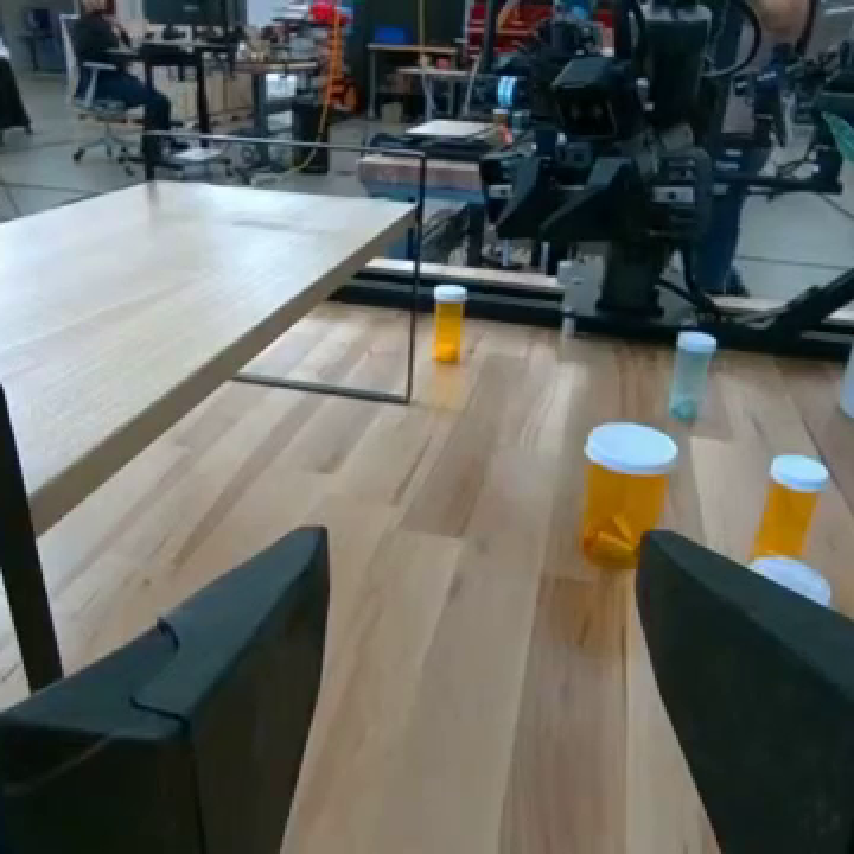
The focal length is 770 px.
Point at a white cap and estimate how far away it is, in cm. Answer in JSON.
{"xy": [629, 449], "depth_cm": 38.9}
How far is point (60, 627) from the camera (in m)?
0.344
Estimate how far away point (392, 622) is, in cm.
36.0
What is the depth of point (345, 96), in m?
3.512
